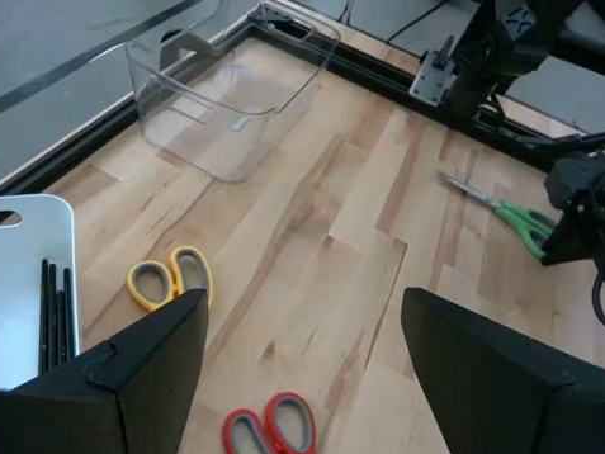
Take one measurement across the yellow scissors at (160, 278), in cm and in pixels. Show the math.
Actual size ≈ 7.4 cm
Edge pixels: (127, 281), (210, 276)
Apparent size = √((210 − 127)² + (281 − 276)²) = 83 px
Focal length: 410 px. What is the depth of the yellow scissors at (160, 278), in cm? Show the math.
Distance from the camera = focal length × actual size / apparent size = 410 × 7.4 / 83 = 36.6 cm
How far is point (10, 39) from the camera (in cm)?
192.4
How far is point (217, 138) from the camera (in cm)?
43.5
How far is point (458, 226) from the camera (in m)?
0.514
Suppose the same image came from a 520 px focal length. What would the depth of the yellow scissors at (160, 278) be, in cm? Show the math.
Distance from the camera = focal length × actual size / apparent size = 520 × 7.4 / 83 = 46.4 cm
